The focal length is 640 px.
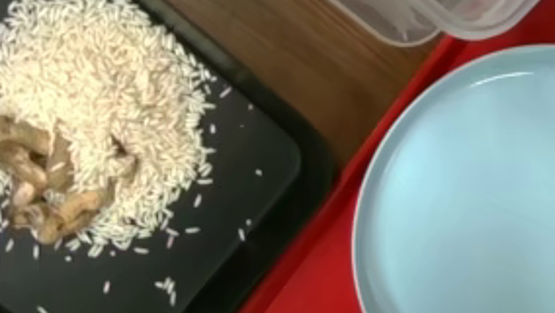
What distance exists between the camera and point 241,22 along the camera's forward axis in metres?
0.30

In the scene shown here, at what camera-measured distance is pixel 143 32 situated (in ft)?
0.98

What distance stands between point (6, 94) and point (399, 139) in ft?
0.59

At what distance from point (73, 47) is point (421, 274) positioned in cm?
19.6

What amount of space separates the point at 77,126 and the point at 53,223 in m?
0.05

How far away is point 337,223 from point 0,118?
16.1cm

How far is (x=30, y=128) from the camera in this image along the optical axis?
301 mm

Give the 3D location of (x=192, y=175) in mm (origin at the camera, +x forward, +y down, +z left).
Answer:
(306, 9, 39)

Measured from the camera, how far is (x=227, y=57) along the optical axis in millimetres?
302

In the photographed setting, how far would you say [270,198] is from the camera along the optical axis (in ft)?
1.01

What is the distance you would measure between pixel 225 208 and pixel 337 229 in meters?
0.06

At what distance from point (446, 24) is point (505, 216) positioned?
0.470 feet

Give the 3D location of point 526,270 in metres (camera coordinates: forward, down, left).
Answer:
(0.314, 0.059, -0.128)

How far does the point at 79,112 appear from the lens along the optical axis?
300mm

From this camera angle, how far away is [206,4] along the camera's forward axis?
0.30 meters

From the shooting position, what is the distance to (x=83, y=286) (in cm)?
31.0

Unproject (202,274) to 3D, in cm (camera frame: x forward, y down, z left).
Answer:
(31.2, 5.7, 3.6)

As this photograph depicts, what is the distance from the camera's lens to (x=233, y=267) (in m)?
0.31
